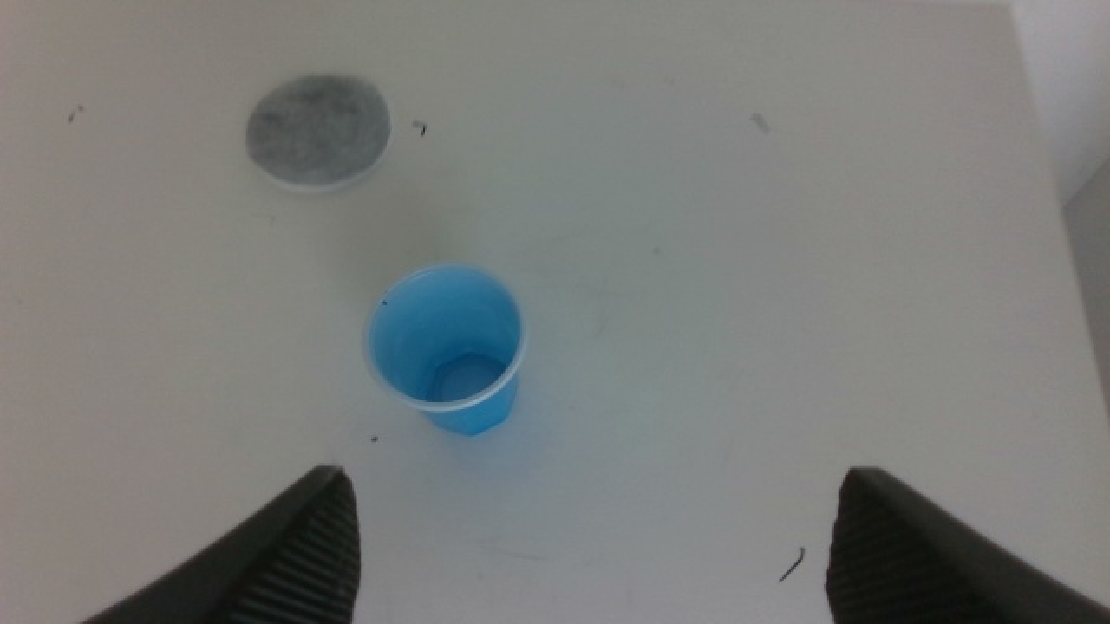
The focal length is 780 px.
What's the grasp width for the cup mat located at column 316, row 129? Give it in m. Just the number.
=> 0.083
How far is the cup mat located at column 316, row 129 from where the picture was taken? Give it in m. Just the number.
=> 0.464
